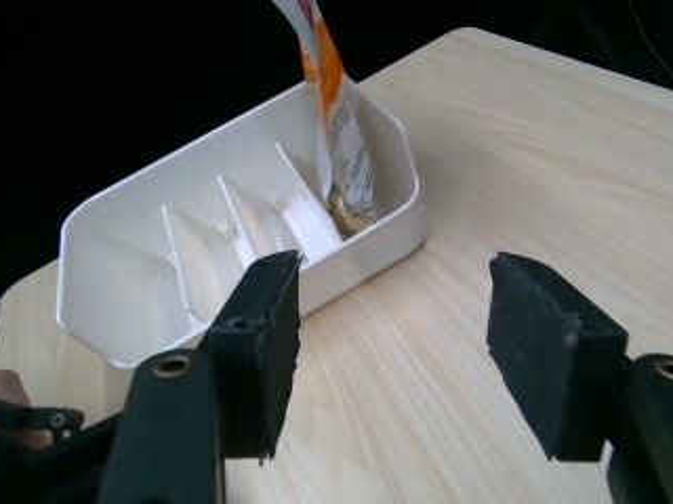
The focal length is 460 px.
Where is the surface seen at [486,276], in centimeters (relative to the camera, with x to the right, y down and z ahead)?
(9.7, 1.6, 29.3)

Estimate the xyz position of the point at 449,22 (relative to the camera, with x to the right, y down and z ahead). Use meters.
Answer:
(0.291, -0.594, 1.164)

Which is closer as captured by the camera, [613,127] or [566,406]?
[566,406]

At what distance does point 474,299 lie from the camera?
285 millimetres

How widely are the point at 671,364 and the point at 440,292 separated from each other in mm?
234

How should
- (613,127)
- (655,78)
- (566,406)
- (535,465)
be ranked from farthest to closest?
(655,78) → (613,127) → (535,465) → (566,406)

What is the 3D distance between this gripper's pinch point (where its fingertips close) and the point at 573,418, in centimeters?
5.2

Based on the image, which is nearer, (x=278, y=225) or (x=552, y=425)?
(x=552, y=425)

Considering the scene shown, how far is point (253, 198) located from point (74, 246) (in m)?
0.14

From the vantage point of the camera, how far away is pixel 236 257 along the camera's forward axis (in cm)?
39.1

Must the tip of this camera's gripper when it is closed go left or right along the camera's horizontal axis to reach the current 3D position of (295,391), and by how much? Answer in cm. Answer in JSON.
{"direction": "left", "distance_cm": 3.8}

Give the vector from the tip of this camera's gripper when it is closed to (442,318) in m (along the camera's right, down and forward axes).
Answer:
(0.054, 0.035, 0.172)

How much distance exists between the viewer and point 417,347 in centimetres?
27.7

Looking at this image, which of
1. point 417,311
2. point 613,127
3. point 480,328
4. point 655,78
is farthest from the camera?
point 655,78

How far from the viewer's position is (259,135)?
1.206 feet

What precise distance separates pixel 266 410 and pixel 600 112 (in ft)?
1.26

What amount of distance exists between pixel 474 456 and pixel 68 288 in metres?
0.26

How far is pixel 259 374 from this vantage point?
0.237 feet

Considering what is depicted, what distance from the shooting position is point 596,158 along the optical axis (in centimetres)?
32.6

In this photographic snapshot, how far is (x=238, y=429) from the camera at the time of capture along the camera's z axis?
0.247ft

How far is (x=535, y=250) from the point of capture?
29.2 centimetres

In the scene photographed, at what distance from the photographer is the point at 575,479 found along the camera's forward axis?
20.2cm

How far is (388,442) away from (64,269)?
0.756 ft

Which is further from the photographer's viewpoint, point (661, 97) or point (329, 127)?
point (661, 97)

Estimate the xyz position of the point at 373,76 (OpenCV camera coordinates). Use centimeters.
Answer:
(4.3, -20.4, 52.9)

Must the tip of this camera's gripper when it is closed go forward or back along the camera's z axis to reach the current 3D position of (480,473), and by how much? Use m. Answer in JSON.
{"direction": "forward", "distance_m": 0.106}

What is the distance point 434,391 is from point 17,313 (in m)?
0.42
